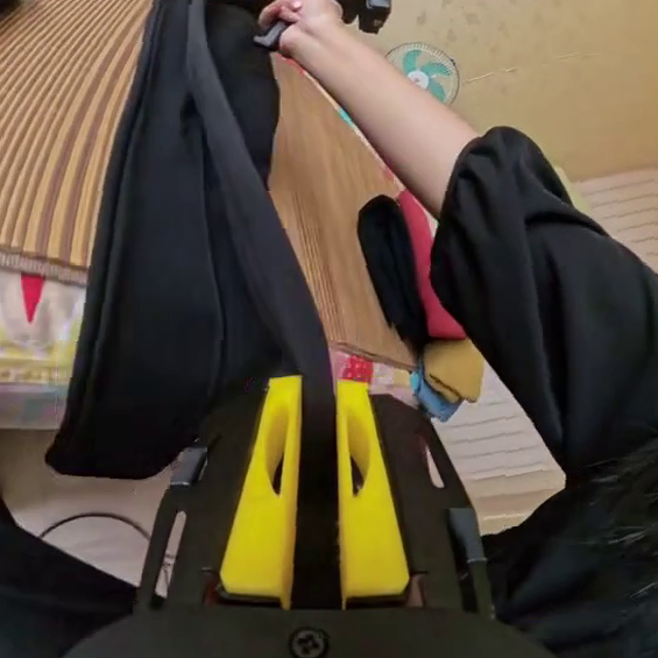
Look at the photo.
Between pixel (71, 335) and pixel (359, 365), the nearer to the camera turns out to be pixel (71, 335).
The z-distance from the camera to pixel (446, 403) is 88.7 centimetres.
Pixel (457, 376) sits 82.9 centimetres from the camera.
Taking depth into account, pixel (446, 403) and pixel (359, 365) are 43.1 centimetres apart.
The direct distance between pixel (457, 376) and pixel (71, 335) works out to 83.4 centimetres.
